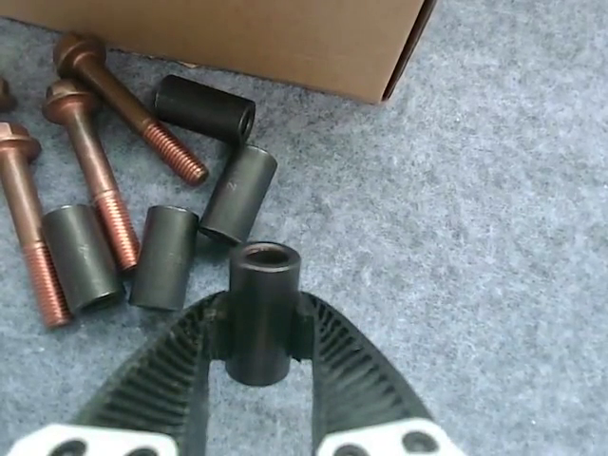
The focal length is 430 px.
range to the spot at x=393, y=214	17cm
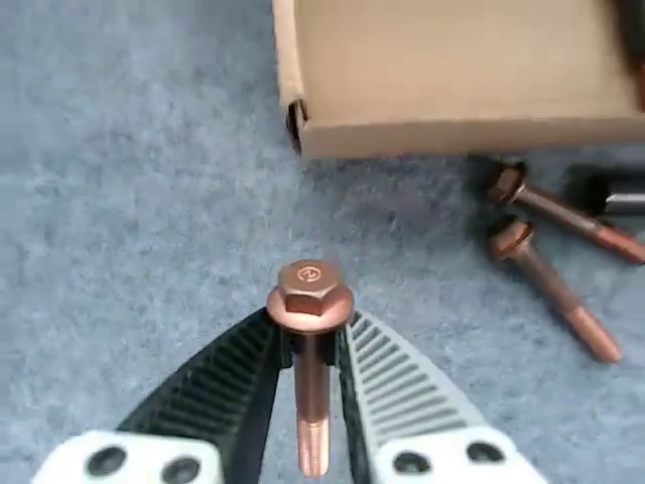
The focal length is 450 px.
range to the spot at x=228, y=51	19cm
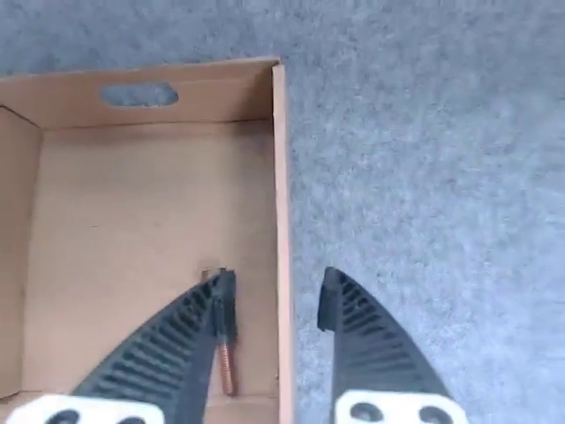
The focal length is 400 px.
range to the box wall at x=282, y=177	19cm
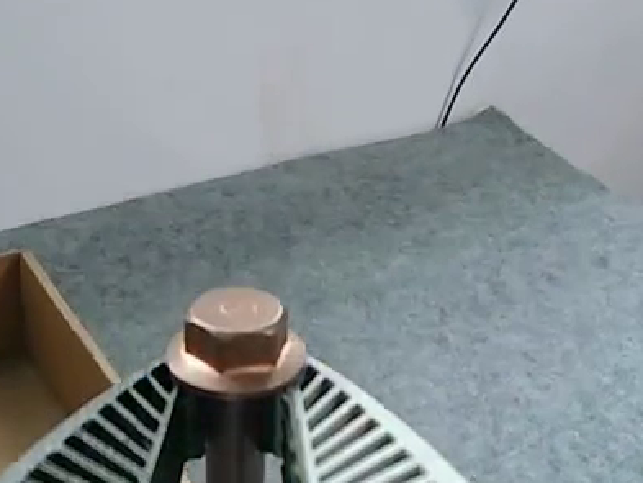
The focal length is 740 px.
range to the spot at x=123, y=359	41cm
